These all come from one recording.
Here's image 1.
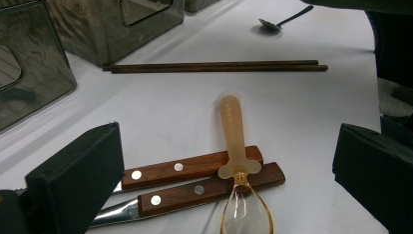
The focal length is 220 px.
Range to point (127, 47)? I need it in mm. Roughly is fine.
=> Looks like 233 mm.
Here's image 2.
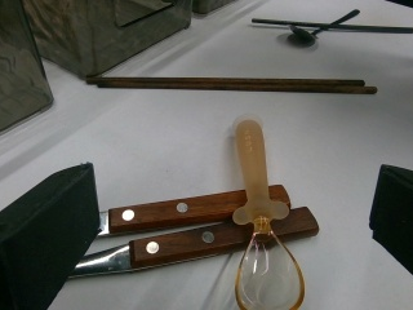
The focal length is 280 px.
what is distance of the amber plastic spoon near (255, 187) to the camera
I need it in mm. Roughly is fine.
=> The amber plastic spoon near (255, 187) sits about 149 mm away.
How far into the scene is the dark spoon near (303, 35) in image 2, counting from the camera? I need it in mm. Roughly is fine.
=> The camera is 317 mm from the dark spoon near (303, 35) in image 2.
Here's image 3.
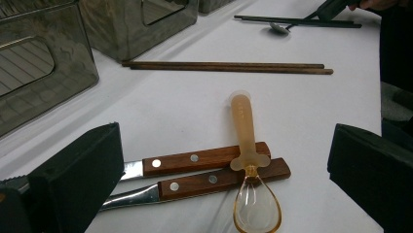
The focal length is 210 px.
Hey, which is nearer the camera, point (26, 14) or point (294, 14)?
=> Point (26, 14) is the nearer one.
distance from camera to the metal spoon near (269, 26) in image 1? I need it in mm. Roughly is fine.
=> The metal spoon near (269, 26) in image 1 sits about 317 mm away.
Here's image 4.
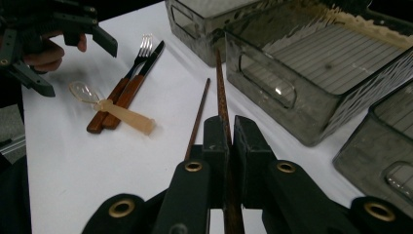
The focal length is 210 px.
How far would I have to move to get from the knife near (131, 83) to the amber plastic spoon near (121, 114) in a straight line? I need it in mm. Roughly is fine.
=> Straight line: 69 mm.
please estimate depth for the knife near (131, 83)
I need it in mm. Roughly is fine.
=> About 306 mm.
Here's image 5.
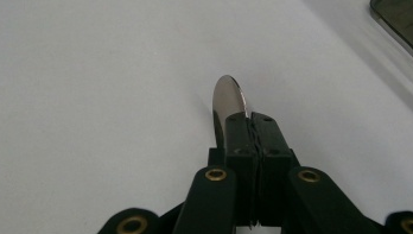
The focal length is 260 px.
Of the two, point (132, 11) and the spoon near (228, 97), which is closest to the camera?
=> Looks like the spoon near (228, 97).
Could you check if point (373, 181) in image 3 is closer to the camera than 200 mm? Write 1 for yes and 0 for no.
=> 1
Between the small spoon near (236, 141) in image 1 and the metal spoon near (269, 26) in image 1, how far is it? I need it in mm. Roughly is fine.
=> Approximately 234 mm.
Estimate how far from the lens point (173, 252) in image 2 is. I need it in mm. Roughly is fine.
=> The depth is 130 mm.
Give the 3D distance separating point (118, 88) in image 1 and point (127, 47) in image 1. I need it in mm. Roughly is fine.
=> Close to 56 mm.
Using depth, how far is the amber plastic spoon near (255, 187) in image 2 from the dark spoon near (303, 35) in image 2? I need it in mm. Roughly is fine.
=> roughly 242 mm
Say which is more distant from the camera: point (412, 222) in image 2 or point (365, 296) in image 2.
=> Point (365, 296) in image 2 is more distant.
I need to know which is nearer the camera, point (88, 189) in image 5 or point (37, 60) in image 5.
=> Point (88, 189) in image 5, by the look of it.
